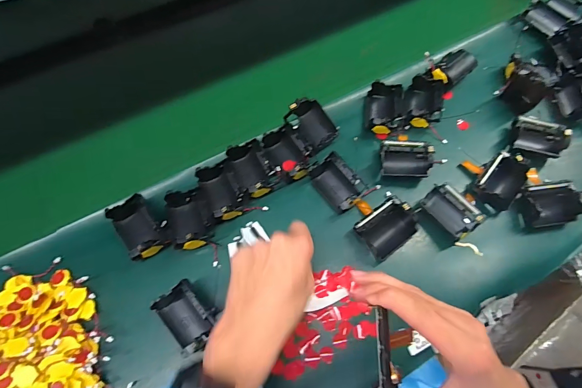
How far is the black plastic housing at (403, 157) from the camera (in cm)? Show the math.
Opposite edges: (379, 159), (434, 159)
Physical size ≈ 7.6 cm
Size in pixels = 434 − 379 = 55 px
Focal length ≈ 340 px
Depth = focal length × physical size ÷ size in pixels = 340 × 7.6 ÷ 55 = 47.0 cm
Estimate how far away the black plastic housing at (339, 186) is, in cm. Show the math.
Opposite edges: (320, 163), (355, 205)
Physical size ≈ 7.4 cm
Size in pixels = √((355 − 320)² + (205 − 163)²) = 55 px
Depth = focal length × physical size ÷ size in pixels = 340 × 7.4 ÷ 55 = 45.7 cm
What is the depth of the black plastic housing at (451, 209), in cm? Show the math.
Opposite edges: (429, 191), (472, 231)
Physical size ≈ 7.8 cm
Size in pixels = √((472 − 429)² + (231 − 191)²) = 59 px
Depth = focal length × physical size ÷ size in pixels = 340 × 7.8 ÷ 59 = 44.9 cm
